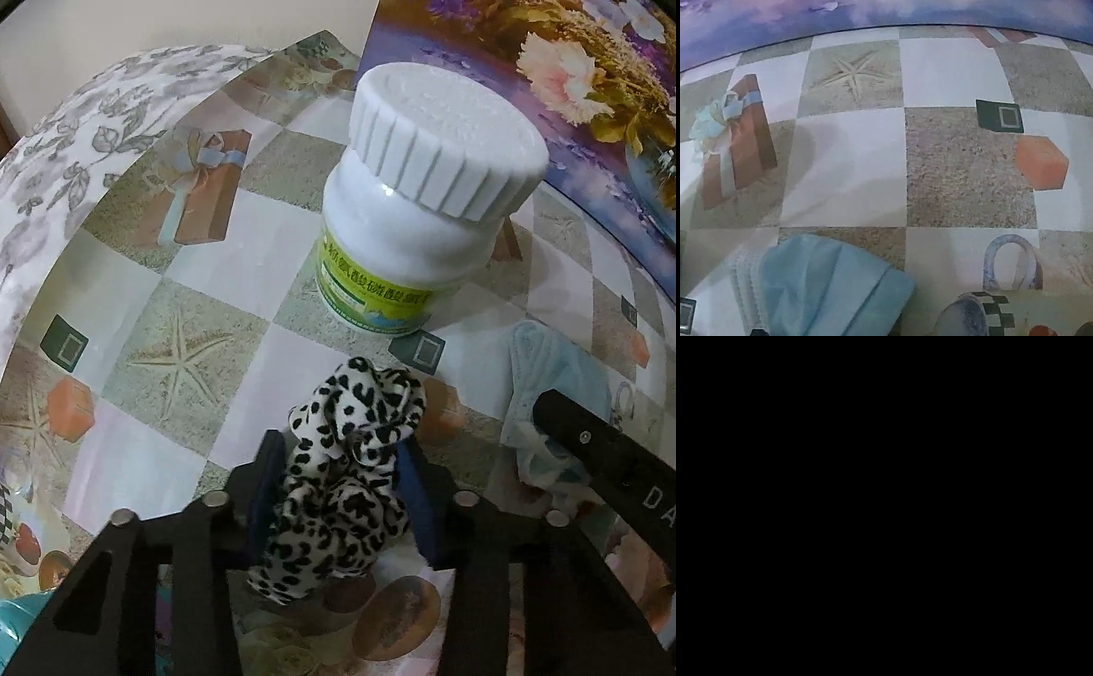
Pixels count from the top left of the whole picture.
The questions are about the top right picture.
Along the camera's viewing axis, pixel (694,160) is 18 cm out.
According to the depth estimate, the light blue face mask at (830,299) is 10 cm from the camera.
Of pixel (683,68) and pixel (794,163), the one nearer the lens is pixel (794,163).
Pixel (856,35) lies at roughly 21 cm from the camera.
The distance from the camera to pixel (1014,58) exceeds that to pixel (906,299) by 8 cm.
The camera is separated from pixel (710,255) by 14 cm.
